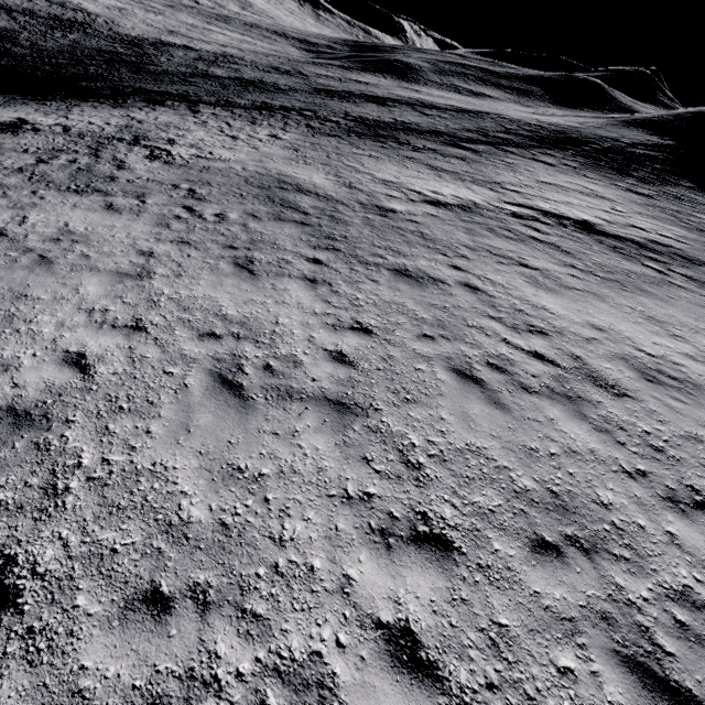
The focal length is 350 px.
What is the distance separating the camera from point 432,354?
6754 millimetres

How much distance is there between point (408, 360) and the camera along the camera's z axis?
21.3ft

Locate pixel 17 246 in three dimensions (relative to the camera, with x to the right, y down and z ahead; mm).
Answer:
(-7806, -2474, 8203)

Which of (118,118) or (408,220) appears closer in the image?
(408,220)

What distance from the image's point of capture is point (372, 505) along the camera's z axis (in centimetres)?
418

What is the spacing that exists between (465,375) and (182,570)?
503cm

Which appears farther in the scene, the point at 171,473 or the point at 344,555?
the point at 171,473

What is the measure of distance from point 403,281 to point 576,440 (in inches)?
210

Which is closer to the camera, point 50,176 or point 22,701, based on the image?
point 22,701

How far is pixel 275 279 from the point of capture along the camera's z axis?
8.38 m

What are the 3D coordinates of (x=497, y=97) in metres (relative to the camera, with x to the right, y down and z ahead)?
(32.39, -57.02, 78.81)

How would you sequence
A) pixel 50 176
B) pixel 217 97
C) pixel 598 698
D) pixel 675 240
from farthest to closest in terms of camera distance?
1. pixel 217 97
2. pixel 675 240
3. pixel 50 176
4. pixel 598 698

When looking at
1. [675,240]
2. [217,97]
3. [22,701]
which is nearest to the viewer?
[22,701]

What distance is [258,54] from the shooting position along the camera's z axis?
73625 mm

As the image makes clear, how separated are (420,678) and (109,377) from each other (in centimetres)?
533

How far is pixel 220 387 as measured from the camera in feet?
17.6

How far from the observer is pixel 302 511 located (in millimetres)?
4004

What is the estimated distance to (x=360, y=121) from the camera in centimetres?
3244

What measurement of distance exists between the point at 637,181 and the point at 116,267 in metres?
33.1

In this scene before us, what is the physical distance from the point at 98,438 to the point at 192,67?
65088 millimetres

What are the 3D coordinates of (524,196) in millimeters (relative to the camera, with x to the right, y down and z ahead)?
(9521, -8609, 19469)

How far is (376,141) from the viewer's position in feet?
88.5

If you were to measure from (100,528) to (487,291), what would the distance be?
909cm
